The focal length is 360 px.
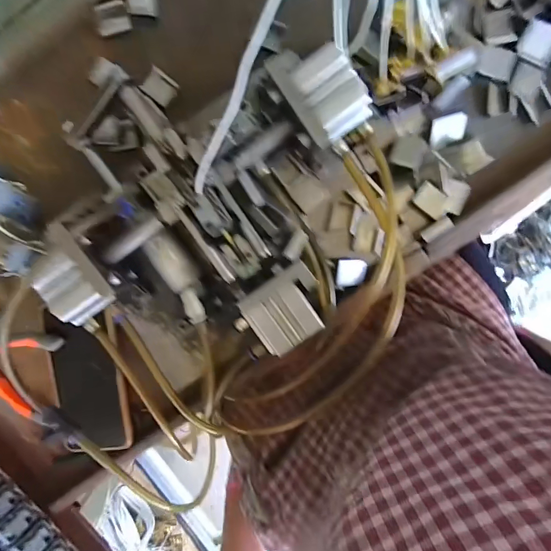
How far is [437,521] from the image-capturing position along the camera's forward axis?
0.191 m

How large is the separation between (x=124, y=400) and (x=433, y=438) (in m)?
0.303

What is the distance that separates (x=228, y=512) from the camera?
1.500ft

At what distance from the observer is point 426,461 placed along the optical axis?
0.227 m

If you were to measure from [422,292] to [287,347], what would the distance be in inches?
7.67

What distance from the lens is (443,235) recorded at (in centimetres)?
36.9

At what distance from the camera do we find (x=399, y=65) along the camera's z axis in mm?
356

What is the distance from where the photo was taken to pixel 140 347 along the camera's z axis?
330 mm

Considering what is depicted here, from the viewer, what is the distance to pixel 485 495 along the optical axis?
0.191 meters

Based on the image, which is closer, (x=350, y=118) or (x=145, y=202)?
(x=350, y=118)

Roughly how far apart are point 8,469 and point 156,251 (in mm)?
303

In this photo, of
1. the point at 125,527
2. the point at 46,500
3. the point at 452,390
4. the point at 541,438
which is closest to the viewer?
the point at 541,438

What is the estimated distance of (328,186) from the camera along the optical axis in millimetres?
365

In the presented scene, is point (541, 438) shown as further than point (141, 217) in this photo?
No

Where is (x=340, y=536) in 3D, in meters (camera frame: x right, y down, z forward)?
(0.039, 0.157, 0.213)

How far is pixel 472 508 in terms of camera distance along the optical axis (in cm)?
18.8

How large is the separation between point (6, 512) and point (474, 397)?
0.464 meters

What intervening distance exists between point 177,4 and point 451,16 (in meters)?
0.260

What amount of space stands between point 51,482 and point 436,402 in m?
0.430

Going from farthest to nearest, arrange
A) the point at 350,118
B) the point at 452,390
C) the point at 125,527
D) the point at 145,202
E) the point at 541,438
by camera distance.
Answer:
the point at 125,527, the point at 145,202, the point at 350,118, the point at 452,390, the point at 541,438

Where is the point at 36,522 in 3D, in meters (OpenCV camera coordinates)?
(-0.261, 0.270, 0.379)

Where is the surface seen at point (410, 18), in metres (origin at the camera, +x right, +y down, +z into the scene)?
(0.117, -0.224, 0.329)

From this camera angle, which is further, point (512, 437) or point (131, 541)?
point (131, 541)
